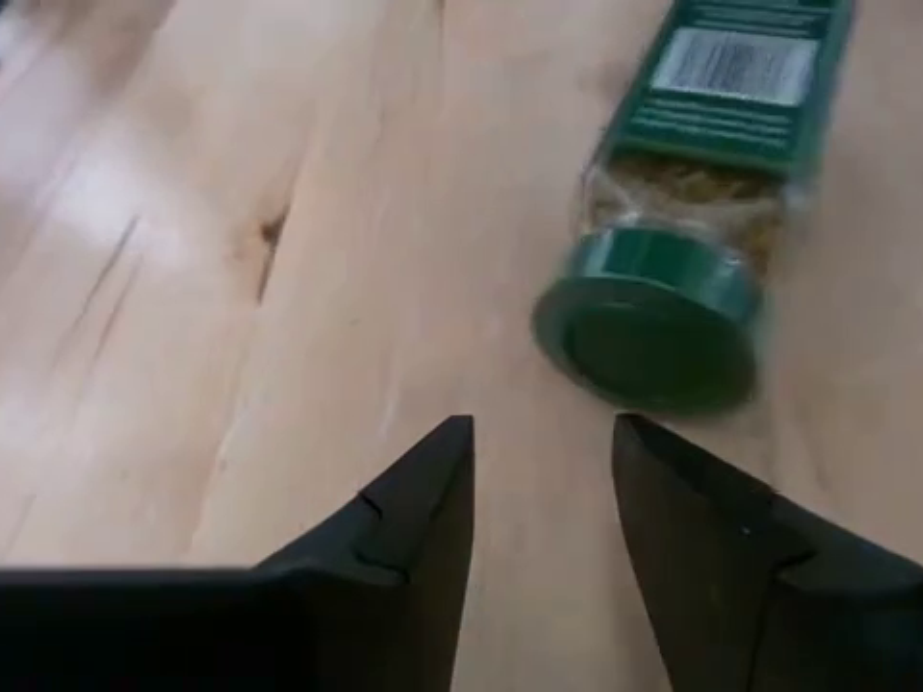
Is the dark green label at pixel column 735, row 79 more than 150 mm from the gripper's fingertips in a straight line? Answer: Nope
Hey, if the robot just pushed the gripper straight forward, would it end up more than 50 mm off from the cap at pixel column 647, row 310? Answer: Nope
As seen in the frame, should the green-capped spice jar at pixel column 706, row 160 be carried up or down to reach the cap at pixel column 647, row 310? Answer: Down
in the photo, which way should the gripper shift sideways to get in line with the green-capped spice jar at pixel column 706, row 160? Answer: Right
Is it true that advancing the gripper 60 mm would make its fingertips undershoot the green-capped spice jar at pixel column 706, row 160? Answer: Nope
